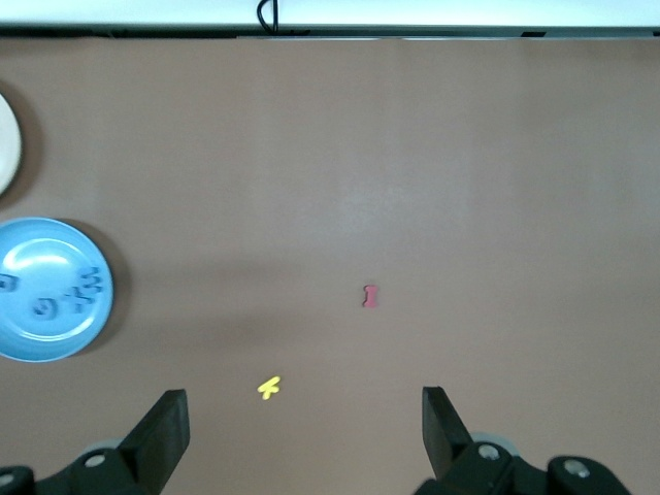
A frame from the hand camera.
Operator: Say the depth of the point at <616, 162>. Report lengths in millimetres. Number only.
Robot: 612
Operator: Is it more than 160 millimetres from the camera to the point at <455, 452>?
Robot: No.
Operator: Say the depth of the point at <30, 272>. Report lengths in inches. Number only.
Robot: 21.9
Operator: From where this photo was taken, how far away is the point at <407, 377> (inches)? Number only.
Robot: 23.8
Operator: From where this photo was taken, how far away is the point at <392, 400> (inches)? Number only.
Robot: 23.8
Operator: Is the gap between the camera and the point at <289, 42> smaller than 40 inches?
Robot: Yes.
